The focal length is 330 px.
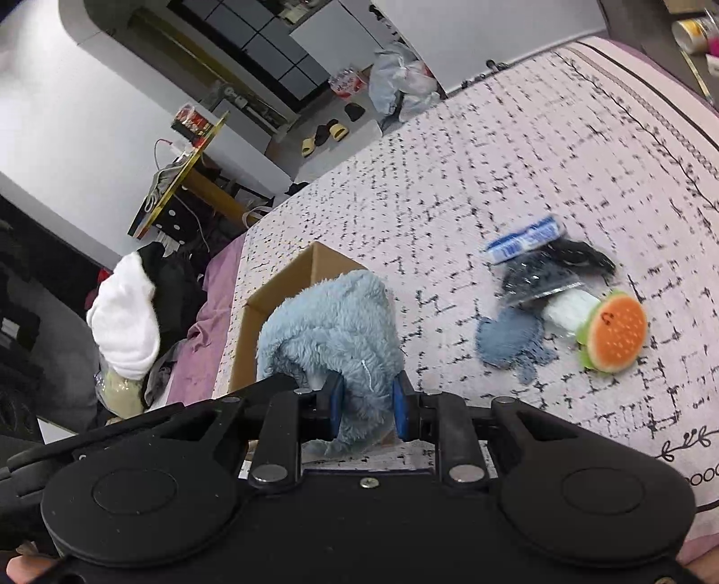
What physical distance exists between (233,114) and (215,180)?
145.3cm

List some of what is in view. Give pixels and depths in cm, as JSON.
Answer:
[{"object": "blue cloth", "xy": [508, 342], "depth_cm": 26.0}, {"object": "blue-white packet", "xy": [524, 238], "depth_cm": 26.5}, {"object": "burger-shaped soft toy", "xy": [618, 330], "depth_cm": 18.5}, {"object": "black bag", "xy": [544, 274], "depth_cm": 24.0}]

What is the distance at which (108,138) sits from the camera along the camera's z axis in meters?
1.29

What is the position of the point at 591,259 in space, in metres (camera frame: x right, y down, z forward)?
(0.183, -0.030, 0.231)

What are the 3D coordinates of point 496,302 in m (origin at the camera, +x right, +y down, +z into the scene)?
(0.121, 0.005, 0.302)

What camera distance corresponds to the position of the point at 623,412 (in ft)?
0.60

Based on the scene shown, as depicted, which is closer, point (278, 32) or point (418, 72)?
point (418, 72)

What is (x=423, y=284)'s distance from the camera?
1.222 feet

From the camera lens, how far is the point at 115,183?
1.37 meters

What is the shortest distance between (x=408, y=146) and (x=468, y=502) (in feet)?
1.88

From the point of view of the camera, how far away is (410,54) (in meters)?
1.34

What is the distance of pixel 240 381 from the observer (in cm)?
35.8

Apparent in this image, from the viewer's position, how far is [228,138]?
1660 mm

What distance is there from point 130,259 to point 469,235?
2.844 feet

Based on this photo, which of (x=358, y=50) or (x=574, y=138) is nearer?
(x=574, y=138)

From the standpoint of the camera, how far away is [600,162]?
28.4cm

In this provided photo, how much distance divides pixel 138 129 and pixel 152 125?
0.10m

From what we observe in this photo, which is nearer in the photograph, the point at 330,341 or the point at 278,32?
the point at 330,341
